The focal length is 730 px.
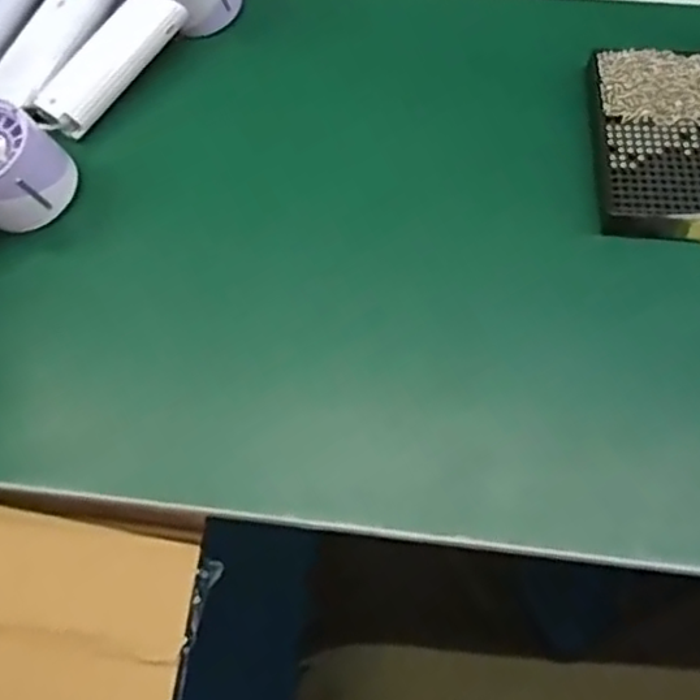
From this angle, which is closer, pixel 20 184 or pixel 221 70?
pixel 20 184

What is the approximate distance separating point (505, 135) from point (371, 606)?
0.37 metres

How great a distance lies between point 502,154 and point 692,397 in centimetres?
21.8

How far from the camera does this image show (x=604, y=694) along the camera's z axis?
1.670 feet

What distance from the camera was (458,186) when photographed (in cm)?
55.4

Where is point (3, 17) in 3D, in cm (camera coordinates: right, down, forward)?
(-25.7, -24.9, 51.3)

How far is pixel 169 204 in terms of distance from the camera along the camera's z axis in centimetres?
55.4

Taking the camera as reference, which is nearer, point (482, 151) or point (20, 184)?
point (20, 184)

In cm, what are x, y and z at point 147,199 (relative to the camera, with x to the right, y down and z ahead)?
(-15.1, -11.8, 54.4)

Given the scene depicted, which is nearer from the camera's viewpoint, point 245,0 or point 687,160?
point 687,160

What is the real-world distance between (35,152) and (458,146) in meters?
0.30

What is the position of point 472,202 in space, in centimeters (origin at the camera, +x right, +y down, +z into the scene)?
(9.7, -12.0, 55.4)

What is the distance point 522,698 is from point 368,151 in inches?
15.57

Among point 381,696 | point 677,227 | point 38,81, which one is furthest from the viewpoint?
point 381,696

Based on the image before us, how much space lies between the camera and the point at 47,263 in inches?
20.35

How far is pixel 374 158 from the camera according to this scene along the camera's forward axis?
0.56m

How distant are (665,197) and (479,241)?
6.37 inches

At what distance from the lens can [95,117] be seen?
0.49m

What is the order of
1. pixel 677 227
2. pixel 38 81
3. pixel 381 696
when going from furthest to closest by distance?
1. pixel 381 696
2. pixel 38 81
3. pixel 677 227

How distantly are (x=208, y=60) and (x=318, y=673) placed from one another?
45.2 centimetres

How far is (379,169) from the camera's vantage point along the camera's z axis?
0.57 m

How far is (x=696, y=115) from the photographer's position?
0.45 meters

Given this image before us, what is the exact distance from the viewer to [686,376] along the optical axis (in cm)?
50.9
